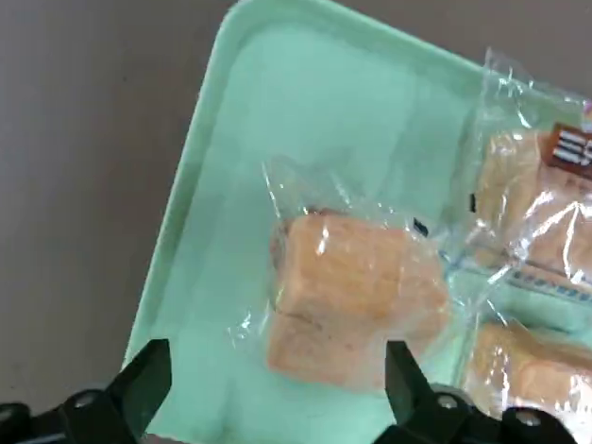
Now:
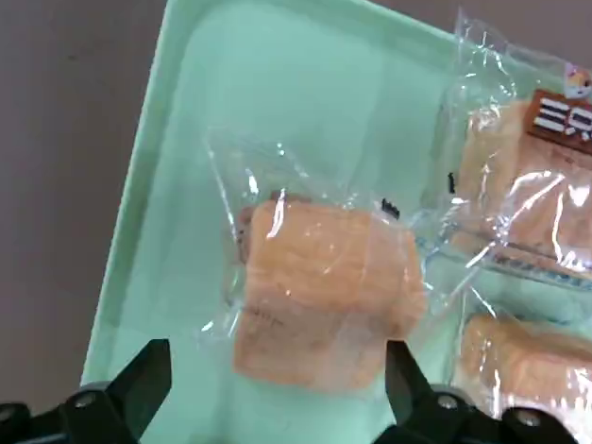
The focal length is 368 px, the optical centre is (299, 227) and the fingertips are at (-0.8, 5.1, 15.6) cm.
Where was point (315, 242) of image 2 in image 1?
[353, 255]
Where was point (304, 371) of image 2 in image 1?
[337, 371]
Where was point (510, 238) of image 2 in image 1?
[526, 256]
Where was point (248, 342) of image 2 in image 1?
[286, 342]
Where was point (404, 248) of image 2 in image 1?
[432, 263]
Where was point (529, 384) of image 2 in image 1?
[535, 388]
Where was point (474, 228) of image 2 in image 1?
[493, 245]
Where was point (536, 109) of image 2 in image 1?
[555, 141]
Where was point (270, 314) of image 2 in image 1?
[309, 318]
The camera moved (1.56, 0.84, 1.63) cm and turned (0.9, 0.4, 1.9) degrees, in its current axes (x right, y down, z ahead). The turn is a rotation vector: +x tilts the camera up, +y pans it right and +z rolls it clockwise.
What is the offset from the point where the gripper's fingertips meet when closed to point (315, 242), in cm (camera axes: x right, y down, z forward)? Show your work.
Same point in image 1: (353, 255)
Lens distortion: small
With the camera's turn undone = (353, 255) rotated by (-0.9, -0.4, -1.9) degrees = (351, 259)
Parallax in x = 351 - 315 = 36 px
Pixels from centre = 351 - 299 = 52 px
Depth = (focal length * move right - pixels from centre * move ahead) / parallax = (368 * 1.56 - 52 * 1.63) / 36 = (574.08 - 84.76) / 36 = 489.32 / 36 = 13.6 cm
Right of the camera = (x - centre x) * depth / focal length = (315 - 299) * 13.6 / 368 = 0.6 cm
Down from the camera = (y - centre y) * depth / focal length = (242 - 227) * 13.6 / 368 = 0.6 cm
From the fingertips = (right, down, depth) - fingertips = (0.6, 0.6, 13.6) - (-0.8, 5.1, 15.6) = (1.4, -4.5, -2.0) cm
Between the fingers? no
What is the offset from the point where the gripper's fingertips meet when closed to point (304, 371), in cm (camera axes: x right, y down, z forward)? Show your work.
Same point in image 1: (337, 371)
Lens distortion: small
With the camera's turn undone = (337, 371) rotated by (-0.9, -0.4, -1.9) degrees = (340, 376)
Parallax in x = 340 - 304 = 36 px
Pixels from centre = 340 - 299 = 41 px
Depth = (focal length * move right - pixels from centre * move ahead) / parallax = (368 * 1.56 - 41 * 1.63) / 36 = (574.08 - 66.83) / 36 = 507.25 / 36 = 14.1 cm
Right of the camera = (x - centre x) * depth / focal length = (304 - 299) * 14.1 / 368 = 0.2 cm
Down from the camera = (y - centre y) * depth / focal length = (371 - 227) * 14.1 / 368 = 5.5 cm
From the fingertips = (right, down, depth) - fingertips = (0.2, 5.5, 14.1) - (-0.8, 5.1, 15.6) = (1.0, 0.4, -1.5) cm
Between the fingers? yes
